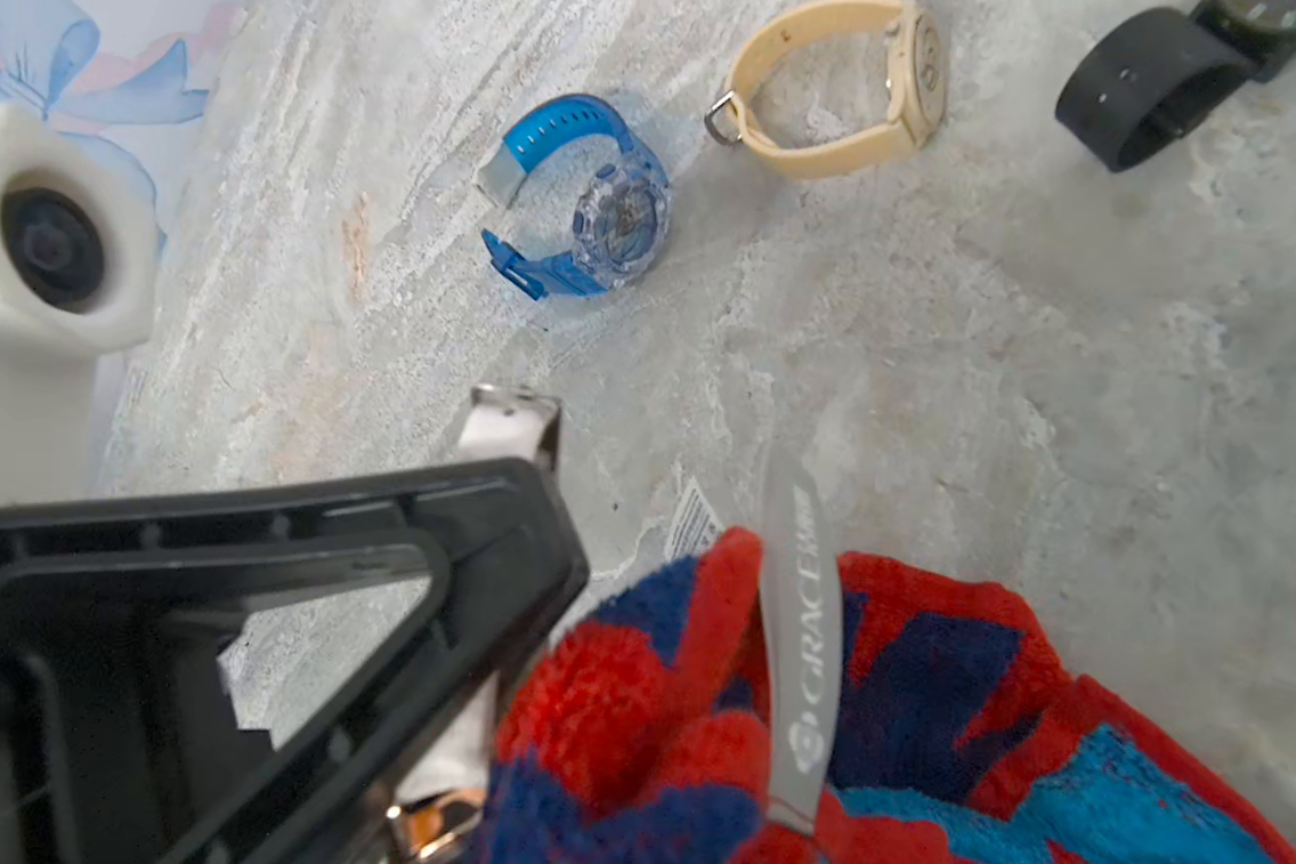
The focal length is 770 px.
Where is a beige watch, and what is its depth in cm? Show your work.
Pixel: (890, 17)
Opposite edges: (704, 121), (945, 55)
Size in pixels = √((945 - 704)² + (121 - 55)²) = 250 px
Real size ≈ 7.7 cm
Distance = focal length × real size / size in pixels = 770 × 7.7 / 250 = 23.7 cm
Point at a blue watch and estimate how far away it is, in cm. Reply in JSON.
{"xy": [623, 207], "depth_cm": 26.8}
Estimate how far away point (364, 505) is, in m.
0.092
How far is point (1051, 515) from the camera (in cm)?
20.5
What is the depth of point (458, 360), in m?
0.339
